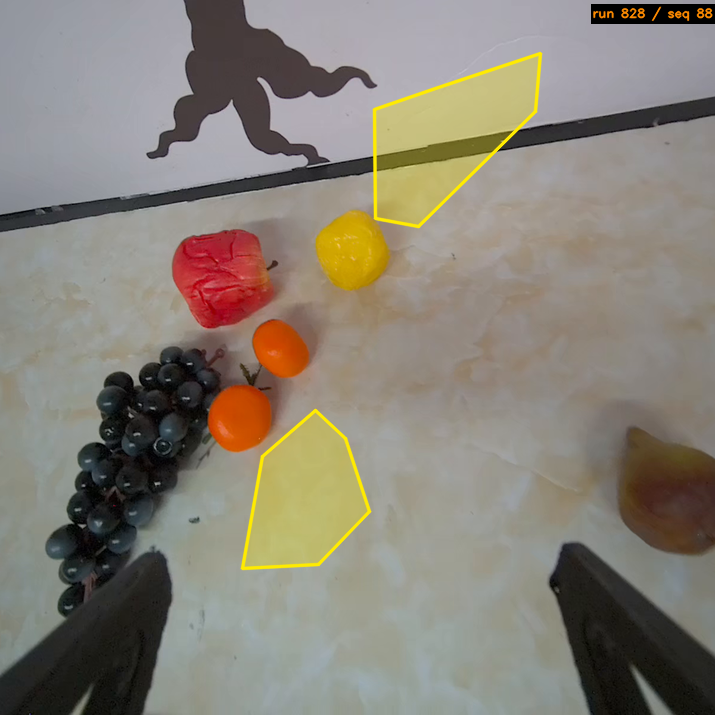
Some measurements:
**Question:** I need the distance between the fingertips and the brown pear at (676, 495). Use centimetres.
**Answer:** 17.4 cm.

